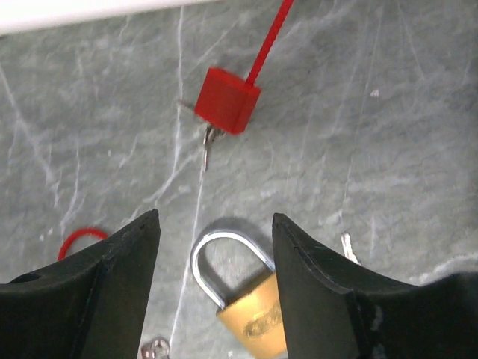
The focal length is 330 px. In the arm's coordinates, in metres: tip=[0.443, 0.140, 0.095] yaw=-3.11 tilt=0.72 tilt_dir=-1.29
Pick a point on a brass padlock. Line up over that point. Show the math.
Brass padlock: pixel (250, 315)
Spot straight below the gripper: (244, 185)
Error right in the picture ≈ 0.008 m
Error up in the picture ≈ -0.091 m
Picture right, in the arm's axes = (cos(yaw), sin(yaw)) = (cos(-3.11), sin(-3.11)) = (-1.000, -0.032)
Picture up, in the arm's axes = (-sin(yaw), cos(yaw)) = (0.032, -1.000)
Move = error right × picture right + error up × picture up = 0.008 × (-1.000, -0.032) + (-0.091) × (0.032, -1.000) = (-0.011, 0.091) m
New position = tip + move = (0.443, 0.140) + (-0.011, 0.091) = (0.432, 0.231) m
Distance to move = √((-0.011)² + 0.091²) = 0.092 m
Already lined up (within 0.02 m)? 0.092 ≥ 0.02, so no
